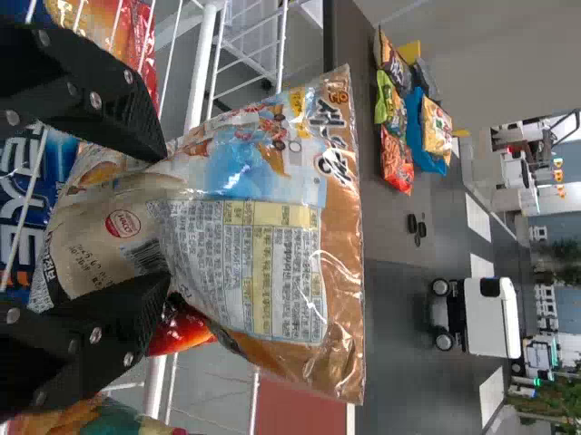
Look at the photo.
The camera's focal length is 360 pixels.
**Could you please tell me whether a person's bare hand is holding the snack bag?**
No, a black mechanical gripper is holding it.

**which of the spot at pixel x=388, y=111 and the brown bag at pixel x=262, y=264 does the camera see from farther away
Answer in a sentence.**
That would be the spot at pixel x=388, y=111.

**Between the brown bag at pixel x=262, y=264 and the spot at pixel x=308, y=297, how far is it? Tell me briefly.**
Straight line: 2.4 cm.

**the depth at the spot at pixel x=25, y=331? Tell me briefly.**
Looks like 9.7 cm.

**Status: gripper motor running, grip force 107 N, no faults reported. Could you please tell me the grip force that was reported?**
107 N

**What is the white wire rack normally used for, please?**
Holding or displaying goods

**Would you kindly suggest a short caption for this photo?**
Robot gripper holding a snack bag

